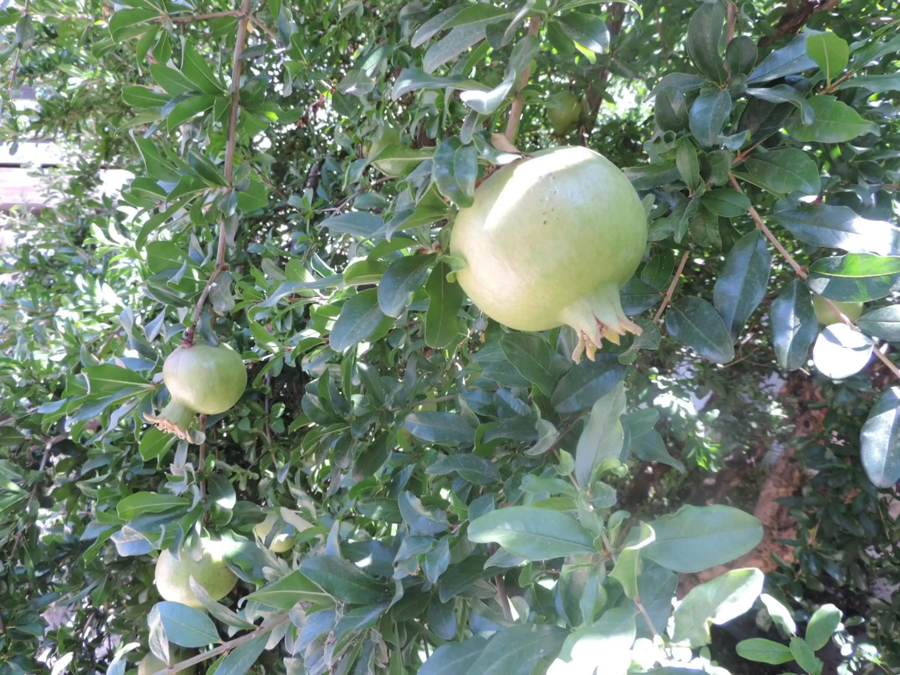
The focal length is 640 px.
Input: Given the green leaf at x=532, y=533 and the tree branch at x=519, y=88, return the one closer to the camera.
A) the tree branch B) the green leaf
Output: B
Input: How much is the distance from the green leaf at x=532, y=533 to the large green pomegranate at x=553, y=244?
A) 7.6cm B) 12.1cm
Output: B
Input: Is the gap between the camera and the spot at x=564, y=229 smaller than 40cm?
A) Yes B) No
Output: A
